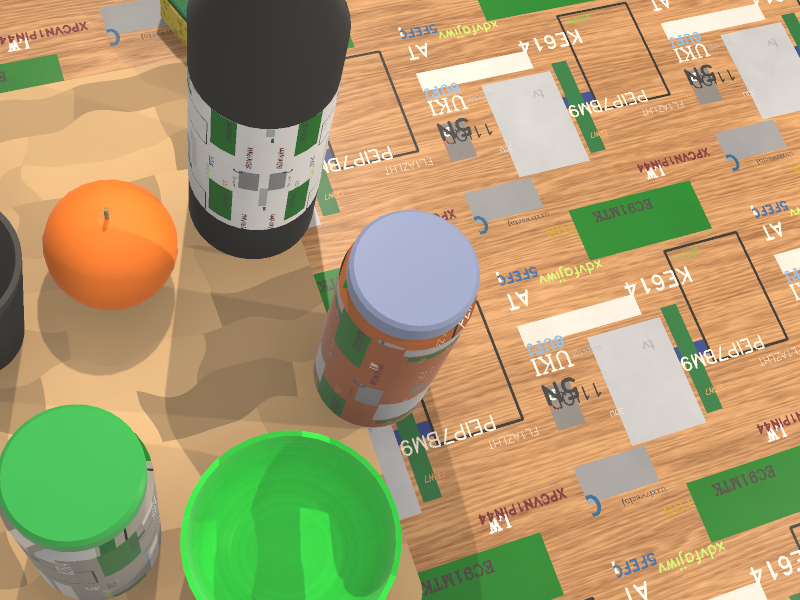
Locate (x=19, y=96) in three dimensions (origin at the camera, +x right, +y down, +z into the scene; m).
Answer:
(-0.234, -0.125, 0.698)

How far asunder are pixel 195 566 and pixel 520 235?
11.37 inches

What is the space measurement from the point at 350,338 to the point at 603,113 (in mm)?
307

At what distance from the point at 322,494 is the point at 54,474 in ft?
0.61

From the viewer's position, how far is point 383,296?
1.698 feet

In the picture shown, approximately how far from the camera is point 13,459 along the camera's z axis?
0.47 meters

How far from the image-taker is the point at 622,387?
0.69 metres

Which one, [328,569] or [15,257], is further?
[328,569]

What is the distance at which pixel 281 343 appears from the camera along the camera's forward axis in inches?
26.14

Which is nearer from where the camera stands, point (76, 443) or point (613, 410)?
point (76, 443)

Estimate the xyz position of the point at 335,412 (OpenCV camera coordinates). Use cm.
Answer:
(-3.7, 6.4, 64.4)

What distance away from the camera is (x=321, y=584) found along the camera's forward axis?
61.0 cm

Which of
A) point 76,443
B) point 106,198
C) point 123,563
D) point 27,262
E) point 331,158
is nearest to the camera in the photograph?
point 76,443

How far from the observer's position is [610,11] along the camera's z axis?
0.80 meters

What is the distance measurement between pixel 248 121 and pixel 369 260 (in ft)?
0.29

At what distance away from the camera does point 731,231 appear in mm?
747

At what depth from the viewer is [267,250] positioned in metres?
0.67

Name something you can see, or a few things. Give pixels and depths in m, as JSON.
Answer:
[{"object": "bowl", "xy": [291, 523], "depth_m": 0.621}]
